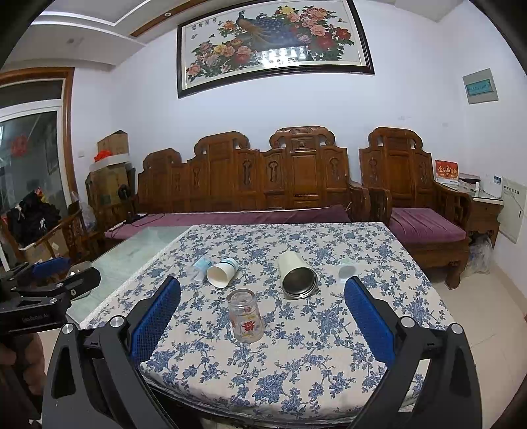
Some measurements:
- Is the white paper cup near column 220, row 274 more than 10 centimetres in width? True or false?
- false
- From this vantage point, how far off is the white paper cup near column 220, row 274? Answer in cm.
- 54.3 centimetres
